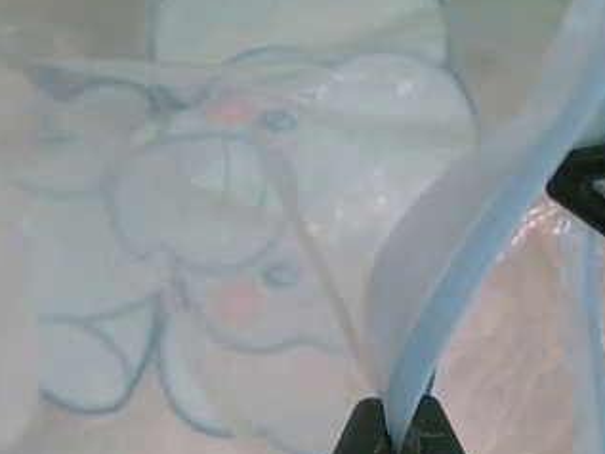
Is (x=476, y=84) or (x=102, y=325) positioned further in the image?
(x=476, y=84)

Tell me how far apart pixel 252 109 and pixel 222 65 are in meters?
0.021

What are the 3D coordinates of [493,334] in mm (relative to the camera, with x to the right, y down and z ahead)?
(91, 51, 350)

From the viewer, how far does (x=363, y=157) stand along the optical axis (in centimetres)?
32.2

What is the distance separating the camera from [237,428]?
1.022 ft

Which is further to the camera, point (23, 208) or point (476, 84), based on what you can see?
point (476, 84)

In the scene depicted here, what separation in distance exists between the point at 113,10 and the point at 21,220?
0.282 feet

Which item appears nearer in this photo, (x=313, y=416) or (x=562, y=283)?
(x=313, y=416)

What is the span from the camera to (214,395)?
1.006 feet

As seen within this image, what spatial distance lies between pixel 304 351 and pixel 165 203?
3.28 inches

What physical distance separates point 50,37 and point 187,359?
0.133m

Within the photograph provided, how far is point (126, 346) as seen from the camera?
29.4 cm

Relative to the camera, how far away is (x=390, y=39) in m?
0.316

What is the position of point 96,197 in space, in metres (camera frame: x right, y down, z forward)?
(-0.076, -0.011, 0.288)

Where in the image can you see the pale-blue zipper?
(533, 155)

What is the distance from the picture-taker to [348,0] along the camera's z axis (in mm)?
309

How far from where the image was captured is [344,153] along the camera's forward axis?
1.048 ft

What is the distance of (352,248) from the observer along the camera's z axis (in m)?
0.319
